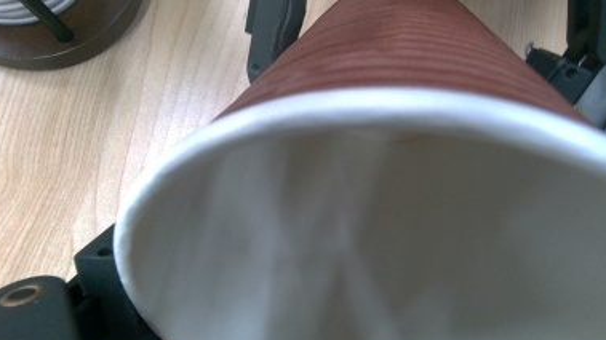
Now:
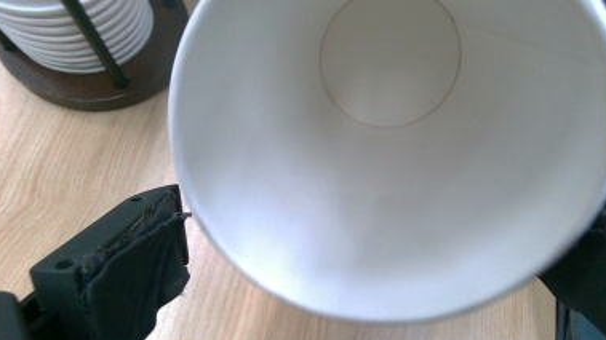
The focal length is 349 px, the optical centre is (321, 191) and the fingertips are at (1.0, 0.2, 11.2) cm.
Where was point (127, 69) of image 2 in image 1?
[68, 17]
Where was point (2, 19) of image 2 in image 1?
out of view
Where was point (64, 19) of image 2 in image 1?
out of view
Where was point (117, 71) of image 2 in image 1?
[56, 20]
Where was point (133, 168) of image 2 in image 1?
[93, 136]
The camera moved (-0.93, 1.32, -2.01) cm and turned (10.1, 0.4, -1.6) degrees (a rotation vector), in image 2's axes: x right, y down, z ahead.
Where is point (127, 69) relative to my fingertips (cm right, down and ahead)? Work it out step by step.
Same point in image 1: (68, 17)
Lens distortion: small
With the camera's turn undone = (68, 17) rotated by (-10.1, -0.4, 1.6) degrees = (86, 81)
Parallax in x = 86 − 127 = -41 px
Pixels from centre = 86 − 321 = -235 px
Depth = (focal length × move right − pixels from centre × move ahead) ÷ parallax = (349 × (-0.93) − (-235) × (-2.01)) ÷ (-41) = (-324.57 − 472.35) ÷ (-41) = -796.92 ÷ (-41) = 19.4 cm
Right of the camera ≈ -10.9 cm
Down from the camera ≈ -6.9 cm
From the fingertips = (right, down, depth) − fingertips = (-10.9, -6.9, 19.4) − (1.0, 0.2, 11.2) = (-11.9, -7.1, 8.2) cm
Is that point where the fingertips would close? no
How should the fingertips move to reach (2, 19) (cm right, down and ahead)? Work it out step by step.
Same point in image 1: out of view, so can't triangulate
Estimated depth ≈ 16.3 cm
Right of the camera = (x − centre x) × depth ÷ focal length = (2 − 321) × 16.3 ÷ 349 = -14.9 cm
Down from the camera = (y − centre y) × depth ÷ focal length = (19 − 191) × 16.3 ÷ 349 = -8.0 cm
From the fingertips = (right, down, depth) − fingertips = (-14.9, -8.0, 16.3) − (1.0, 0.2, 11.2) = (-15.9, -8.2, 5.1) cm
Is that point where the fingertips would close? no
